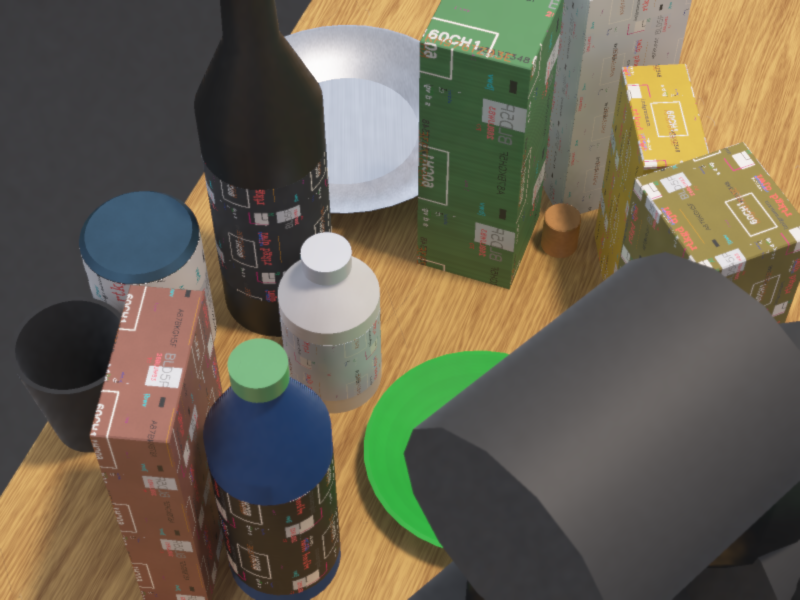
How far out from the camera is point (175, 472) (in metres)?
0.74

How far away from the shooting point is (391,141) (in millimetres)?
1088

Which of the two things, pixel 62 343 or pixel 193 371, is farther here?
pixel 62 343

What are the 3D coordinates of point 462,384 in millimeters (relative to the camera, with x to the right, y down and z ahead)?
(41, 55, 948)

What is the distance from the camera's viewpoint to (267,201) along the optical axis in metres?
0.87

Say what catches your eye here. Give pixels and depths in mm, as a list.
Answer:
- bottle [332, 323]: 876 mm
- box [484, 133]: 896 mm

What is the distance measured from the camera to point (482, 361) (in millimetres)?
950

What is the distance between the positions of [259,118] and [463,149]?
0.483ft

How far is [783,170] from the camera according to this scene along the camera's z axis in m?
1.07

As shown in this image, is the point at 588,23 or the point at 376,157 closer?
the point at 588,23

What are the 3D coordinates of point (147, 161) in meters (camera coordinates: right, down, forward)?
(-0.335, -0.184, 1.938)

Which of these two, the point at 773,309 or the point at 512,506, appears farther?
the point at 773,309

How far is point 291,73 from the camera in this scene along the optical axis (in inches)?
32.59

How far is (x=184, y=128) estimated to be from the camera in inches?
77.70

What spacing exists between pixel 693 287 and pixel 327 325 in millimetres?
399

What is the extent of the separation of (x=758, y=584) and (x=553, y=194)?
0.48m

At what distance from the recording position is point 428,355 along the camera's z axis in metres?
0.98

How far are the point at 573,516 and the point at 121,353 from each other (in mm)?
353
